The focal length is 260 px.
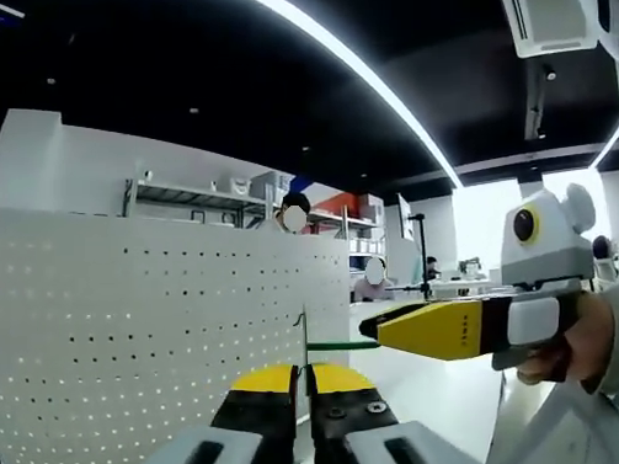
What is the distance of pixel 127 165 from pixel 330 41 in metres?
2.28

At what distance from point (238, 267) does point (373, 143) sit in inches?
142.98

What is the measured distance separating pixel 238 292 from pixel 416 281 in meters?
2.15

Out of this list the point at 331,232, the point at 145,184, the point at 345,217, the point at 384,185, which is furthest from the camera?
the point at 384,185

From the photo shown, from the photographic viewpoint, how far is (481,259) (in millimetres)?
4473

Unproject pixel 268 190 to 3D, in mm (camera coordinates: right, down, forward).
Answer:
(-471, -489, 2994)

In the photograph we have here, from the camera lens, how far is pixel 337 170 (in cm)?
431.4

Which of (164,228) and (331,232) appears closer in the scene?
(164,228)

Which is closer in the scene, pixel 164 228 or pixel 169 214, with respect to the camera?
pixel 164 228

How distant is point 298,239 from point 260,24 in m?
2.00

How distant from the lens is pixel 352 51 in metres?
1.59

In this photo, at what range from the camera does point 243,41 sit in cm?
168.1

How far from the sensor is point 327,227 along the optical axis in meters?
4.35

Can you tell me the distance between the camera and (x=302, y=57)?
1967mm

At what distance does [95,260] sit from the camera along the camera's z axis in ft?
0.71

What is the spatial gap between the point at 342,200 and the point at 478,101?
3148 millimetres

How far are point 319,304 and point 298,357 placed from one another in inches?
4.34

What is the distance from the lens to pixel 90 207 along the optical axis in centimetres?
186.8

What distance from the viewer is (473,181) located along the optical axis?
15.734 ft

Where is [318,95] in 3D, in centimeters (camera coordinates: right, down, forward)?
(10.4, -146.2, 252.2)

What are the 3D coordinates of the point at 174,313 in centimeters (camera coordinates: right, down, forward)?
(-16.8, 10.0, 28.2)

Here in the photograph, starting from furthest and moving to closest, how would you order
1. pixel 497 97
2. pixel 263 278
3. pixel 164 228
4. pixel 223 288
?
pixel 497 97 → pixel 263 278 → pixel 223 288 → pixel 164 228
